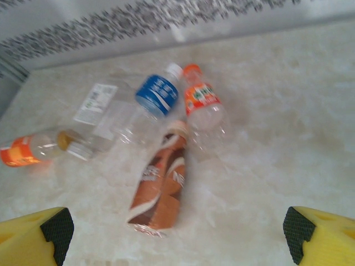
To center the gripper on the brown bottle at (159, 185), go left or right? left
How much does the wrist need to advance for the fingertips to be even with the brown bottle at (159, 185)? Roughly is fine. 14 cm
